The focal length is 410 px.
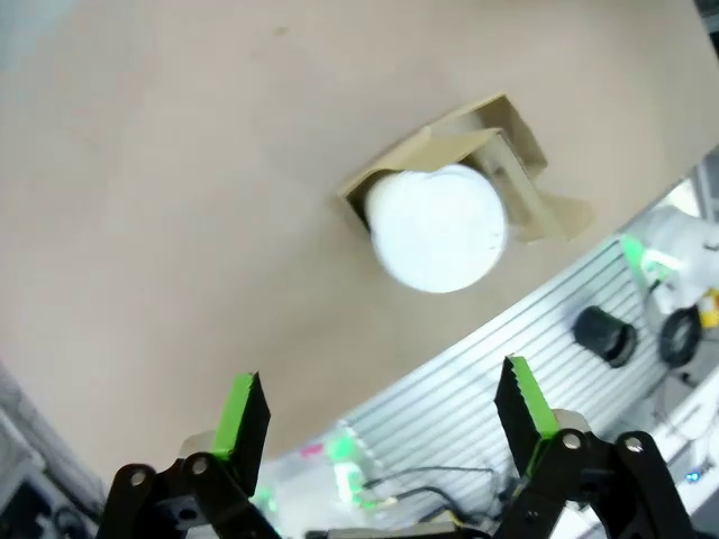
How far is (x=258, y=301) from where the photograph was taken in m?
0.44

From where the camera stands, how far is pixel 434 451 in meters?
0.69

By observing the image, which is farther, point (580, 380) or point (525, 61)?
point (580, 380)

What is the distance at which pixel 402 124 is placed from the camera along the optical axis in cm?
40.9

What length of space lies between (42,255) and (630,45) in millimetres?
816

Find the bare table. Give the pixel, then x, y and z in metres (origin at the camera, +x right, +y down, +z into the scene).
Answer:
[167, 167], at (-0.203, -0.114, 0.390)

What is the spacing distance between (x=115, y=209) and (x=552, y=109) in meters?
0.52

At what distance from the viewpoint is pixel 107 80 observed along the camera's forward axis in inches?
13.94

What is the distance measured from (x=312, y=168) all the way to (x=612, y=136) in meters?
0.39

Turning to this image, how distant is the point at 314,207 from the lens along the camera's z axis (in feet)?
1.38

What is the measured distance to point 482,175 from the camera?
268 mm

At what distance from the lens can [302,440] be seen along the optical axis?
0.49 m

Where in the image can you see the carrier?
(528, 167)

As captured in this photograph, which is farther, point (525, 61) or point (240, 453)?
point (525, 61)

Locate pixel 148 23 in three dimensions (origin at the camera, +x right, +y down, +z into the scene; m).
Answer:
(-0.231, -0.277, 0.345)

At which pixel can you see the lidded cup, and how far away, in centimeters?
(436,227), 26.1 centimeters

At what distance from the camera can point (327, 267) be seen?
1.435 ft

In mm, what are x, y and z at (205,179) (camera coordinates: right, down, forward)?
(-161, -101, 398)

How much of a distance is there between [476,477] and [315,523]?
1.168 ft

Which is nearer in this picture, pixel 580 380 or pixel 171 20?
pixel 171 20
